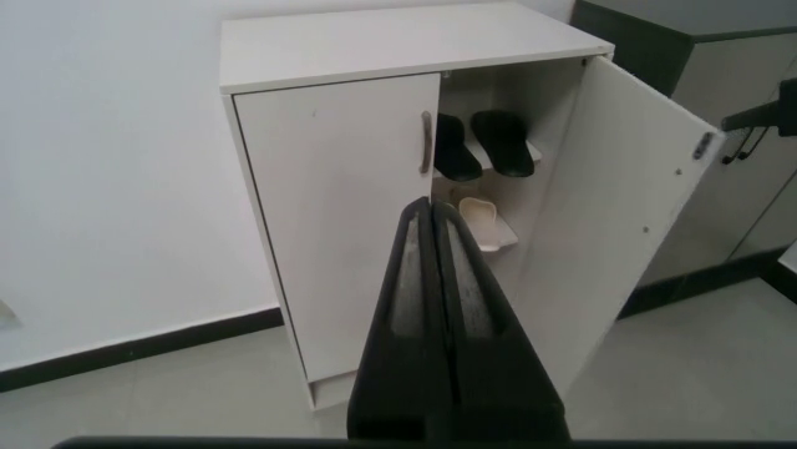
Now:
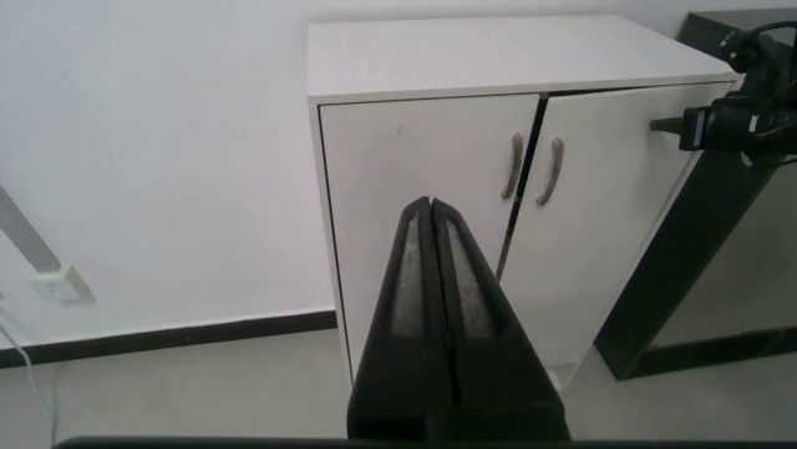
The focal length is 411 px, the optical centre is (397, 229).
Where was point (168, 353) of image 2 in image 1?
[112, 371]
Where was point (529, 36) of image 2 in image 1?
[433, 23]
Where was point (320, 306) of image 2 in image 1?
[265, 304]
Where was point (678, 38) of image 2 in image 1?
[568, 20]
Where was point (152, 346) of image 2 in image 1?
[93, 366]
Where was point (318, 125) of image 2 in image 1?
[234, 115]
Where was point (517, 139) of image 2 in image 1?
[426, 116]
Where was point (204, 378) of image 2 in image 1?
[154, 391]
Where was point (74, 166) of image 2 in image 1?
out of view
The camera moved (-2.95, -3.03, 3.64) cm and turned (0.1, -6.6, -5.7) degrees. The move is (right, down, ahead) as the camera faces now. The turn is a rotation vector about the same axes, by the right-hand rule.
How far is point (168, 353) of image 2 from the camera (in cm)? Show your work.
Match in image 1: (112, 371)
Lens distortion: small
Corrected for the turn = (112, 371) rotated by (-0.1, 6.6, 5.7) degrees = (166, 337)
Disparity in y = 337 - 353 = -16 px
Pixels from centre = 337 - 229 = 108 px
Depth = (focal length · move down - pixels from centre · move ahead) / disparity = (411 · (-3.03) - 108 · 3.64) / (-16) = (-1245.33 - 393.12) / (-16) = -1638.45 / (-16) = 102.4 cm
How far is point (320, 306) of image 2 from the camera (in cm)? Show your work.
Match in image 1: (265, 304)
Lens distortion: small
Corrected for the turn = (265, 304) rotated by (-0.1, 6.6, 5.7) degrees = (309, 292)
Disparity in y = 292 - 306 = -14 px
Pixels from centre = 292 - 229 = 63 px
Depth = (focal length · move down - pixels from centre · move ahead) / disparity = (411 · (-3.03) - 63 · 3.64) / (-14) = (-1245.33 - 229.32) / (-14) = -1474.65 / (-14) = 105.3 cm
